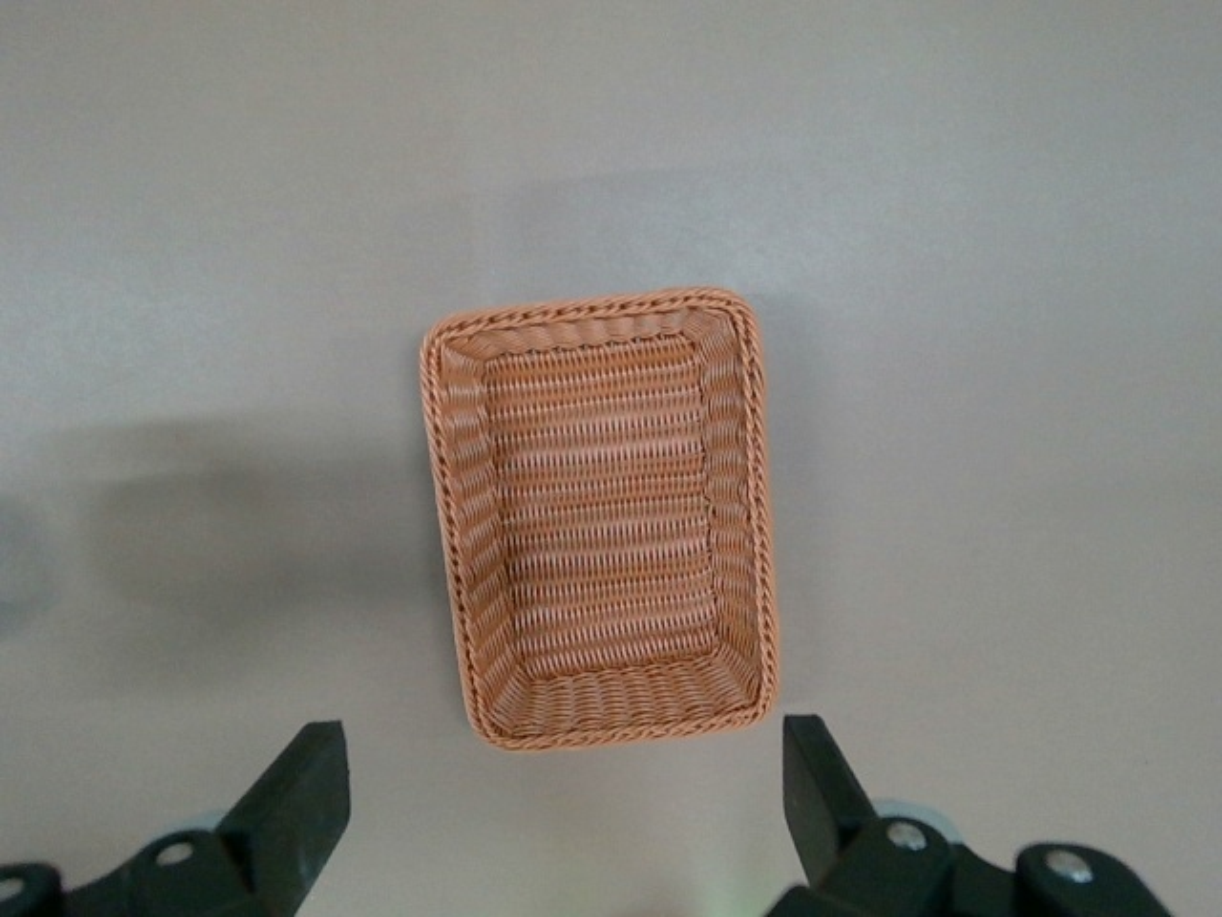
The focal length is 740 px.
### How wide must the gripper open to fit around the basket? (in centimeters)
About 24.3 cm.

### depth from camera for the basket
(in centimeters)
About 59.8 cm.

